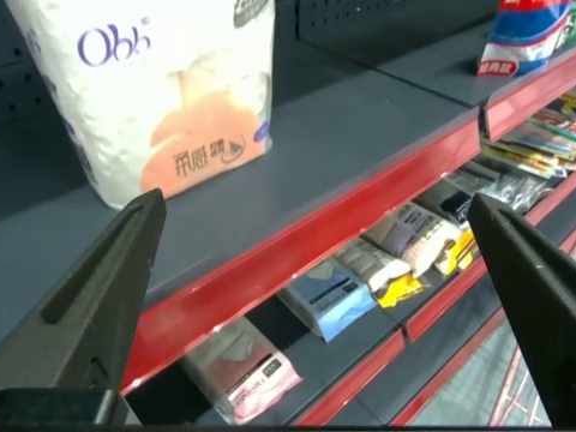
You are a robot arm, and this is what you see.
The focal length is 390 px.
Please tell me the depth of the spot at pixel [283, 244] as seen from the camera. 29.8 cm
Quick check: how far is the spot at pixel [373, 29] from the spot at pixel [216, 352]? 58.4 cm
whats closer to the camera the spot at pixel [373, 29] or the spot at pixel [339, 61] the spot at pixel [339, 61]
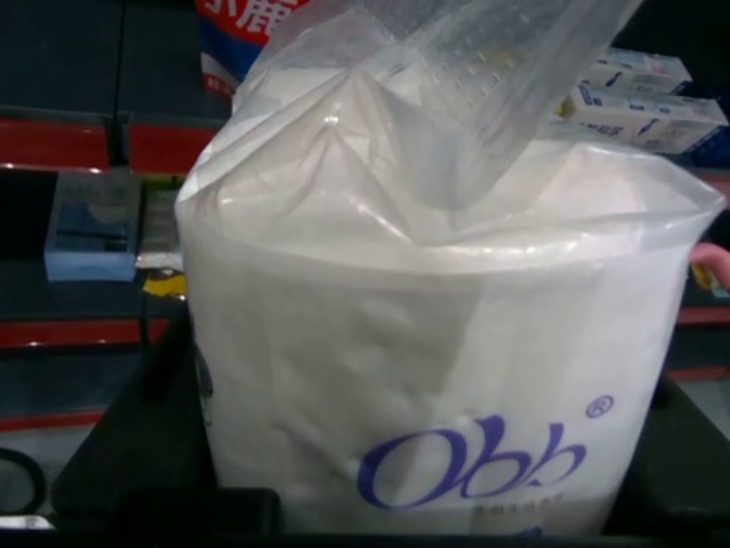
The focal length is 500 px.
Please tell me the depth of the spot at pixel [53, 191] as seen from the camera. 74.0 cm
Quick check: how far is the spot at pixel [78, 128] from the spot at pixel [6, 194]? 47.4 cm
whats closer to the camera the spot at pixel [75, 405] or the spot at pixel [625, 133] the spot at pixel [625, 133]
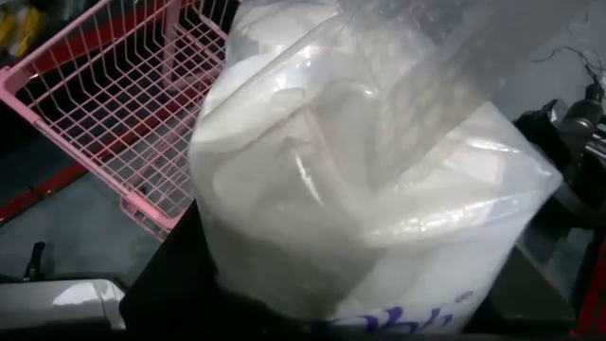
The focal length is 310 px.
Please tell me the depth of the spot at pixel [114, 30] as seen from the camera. 71.8 cm
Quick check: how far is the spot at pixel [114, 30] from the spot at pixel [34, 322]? 70.3 cm
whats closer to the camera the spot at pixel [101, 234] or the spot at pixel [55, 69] the spot at pixel [55, 69]
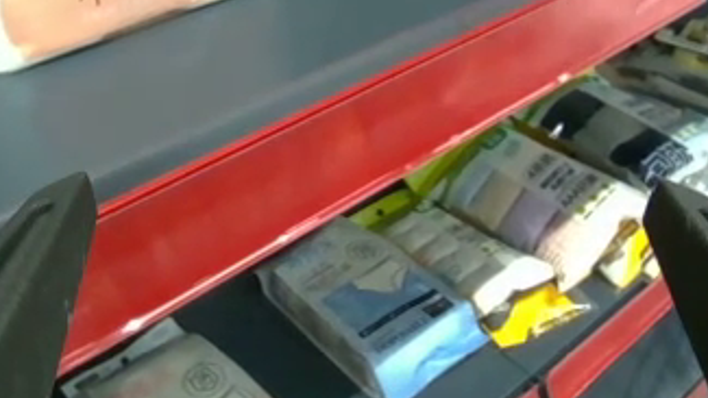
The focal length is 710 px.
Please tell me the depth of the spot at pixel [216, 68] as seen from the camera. 26.4 cm
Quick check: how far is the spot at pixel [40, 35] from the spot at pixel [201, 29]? 6.1 cm
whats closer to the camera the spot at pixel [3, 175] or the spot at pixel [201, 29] the spot at pixel [3, 175]
